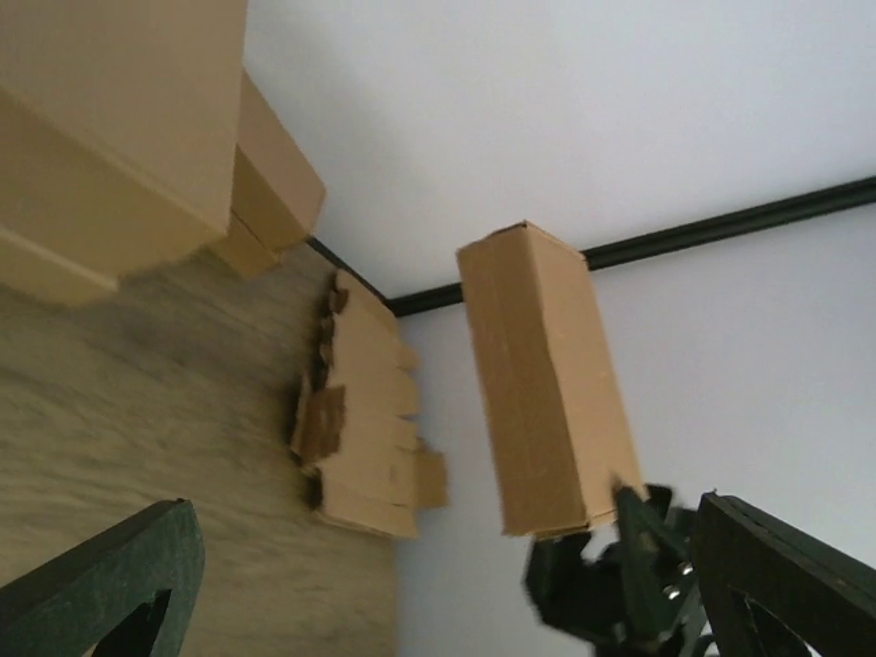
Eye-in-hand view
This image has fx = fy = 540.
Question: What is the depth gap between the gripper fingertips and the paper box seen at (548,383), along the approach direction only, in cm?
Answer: 19 centimetres

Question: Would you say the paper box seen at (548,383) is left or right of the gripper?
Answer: Right

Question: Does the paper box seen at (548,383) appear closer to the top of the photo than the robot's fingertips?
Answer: Yes

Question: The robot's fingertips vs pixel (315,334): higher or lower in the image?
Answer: Lower

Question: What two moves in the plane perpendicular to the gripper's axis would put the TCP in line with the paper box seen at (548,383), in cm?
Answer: Right: 6 centimetres, then down: 8 centimetres

